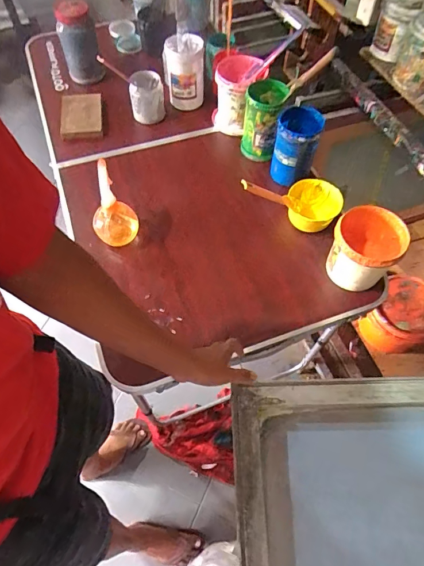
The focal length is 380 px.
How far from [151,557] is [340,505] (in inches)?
32.71

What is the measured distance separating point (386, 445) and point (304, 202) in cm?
51.1

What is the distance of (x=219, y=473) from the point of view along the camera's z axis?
4.011ft

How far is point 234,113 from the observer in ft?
3.118

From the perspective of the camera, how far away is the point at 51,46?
1133 millimetres

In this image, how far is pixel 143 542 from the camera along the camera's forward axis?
1054 millimetres

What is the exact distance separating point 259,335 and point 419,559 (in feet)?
1.276

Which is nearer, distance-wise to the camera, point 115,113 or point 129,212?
point 129,212

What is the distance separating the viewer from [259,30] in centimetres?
135.6

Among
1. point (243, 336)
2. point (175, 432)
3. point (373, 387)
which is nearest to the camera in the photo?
point (373, 387)

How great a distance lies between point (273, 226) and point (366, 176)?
0.527m

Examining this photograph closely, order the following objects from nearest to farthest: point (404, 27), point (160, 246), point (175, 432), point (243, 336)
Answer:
1. point (243, 336)
2. point (160, 246)
3. point (404, 27)
4. point (175, 432)

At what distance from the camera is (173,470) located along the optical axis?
1227mm

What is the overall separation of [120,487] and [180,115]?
3.663 feet

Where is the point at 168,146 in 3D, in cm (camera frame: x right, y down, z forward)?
(-11.1, -34.9, 98.5)

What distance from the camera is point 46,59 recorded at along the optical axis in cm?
113.8

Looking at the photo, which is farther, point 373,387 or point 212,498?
point 212,498

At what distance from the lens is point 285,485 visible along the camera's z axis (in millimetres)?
567

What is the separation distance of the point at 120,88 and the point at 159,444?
1053 millimetres

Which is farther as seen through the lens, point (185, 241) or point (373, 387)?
point (185, 241)

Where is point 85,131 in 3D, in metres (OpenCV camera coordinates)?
(-0.322, -0.385, 0.977)

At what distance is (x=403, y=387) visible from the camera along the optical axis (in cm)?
60.8

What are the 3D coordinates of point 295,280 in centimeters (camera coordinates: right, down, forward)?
(17.1, -0.4, 78.9)
